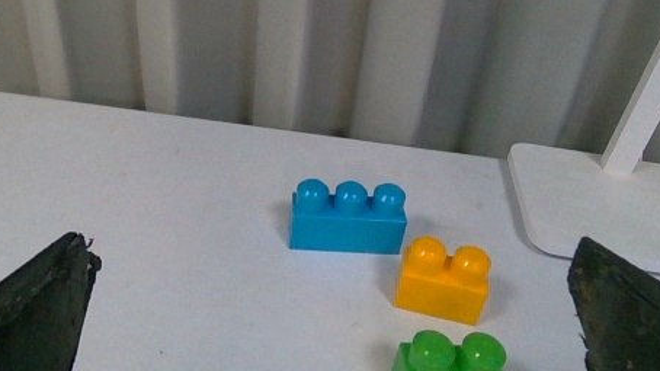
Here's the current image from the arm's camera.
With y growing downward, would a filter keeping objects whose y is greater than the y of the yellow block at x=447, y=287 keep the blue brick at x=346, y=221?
no

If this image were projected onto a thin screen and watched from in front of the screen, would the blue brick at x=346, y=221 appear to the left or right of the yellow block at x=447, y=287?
left

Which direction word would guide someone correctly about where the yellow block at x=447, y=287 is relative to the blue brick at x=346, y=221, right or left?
right

